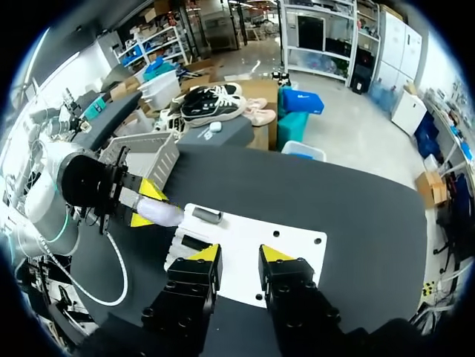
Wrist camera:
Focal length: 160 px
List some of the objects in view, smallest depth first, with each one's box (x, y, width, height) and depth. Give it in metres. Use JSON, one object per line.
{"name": "white board with holes", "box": [167, 204, 160, 104], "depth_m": 0.283}
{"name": "gray plastic crate", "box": [99, 132, 81, 58], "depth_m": 0.450}
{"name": "black sneaker", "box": [181, 94, 65, 33], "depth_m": 0.610}
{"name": "black sneaker", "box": [170, 83, 72, 31], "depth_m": 0.621}
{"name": "pink shoe", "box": [242, 108, 34, 18], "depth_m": 0.754}
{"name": "pink shoe", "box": [246, 98, 21, 11], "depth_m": 0.822}
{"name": "cardboard box", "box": [246, 126, 23, 24], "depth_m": 0.892}
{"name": "blue box", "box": [283, 89, 41, 26], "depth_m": 1.029}
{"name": "white plastic bin", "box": [281, 141, 46, 21], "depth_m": 1.106}
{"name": "white plastic bin", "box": [138, 70, 40, 26], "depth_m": 1.146}

